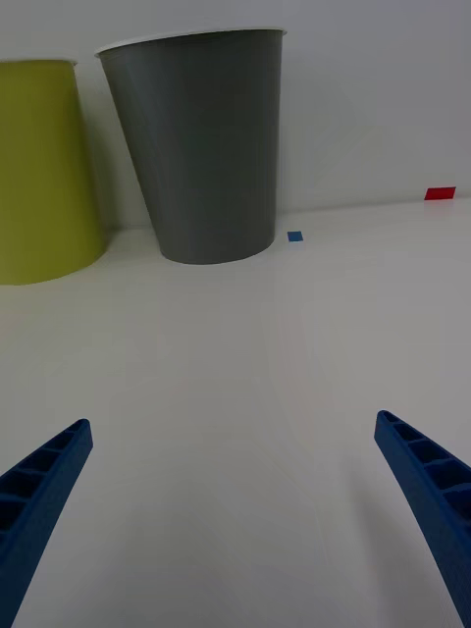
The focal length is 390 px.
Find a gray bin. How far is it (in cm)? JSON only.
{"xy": [201, 133], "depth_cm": 38.1}
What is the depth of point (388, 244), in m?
0.466
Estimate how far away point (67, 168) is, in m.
0.436
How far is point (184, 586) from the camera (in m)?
0.168
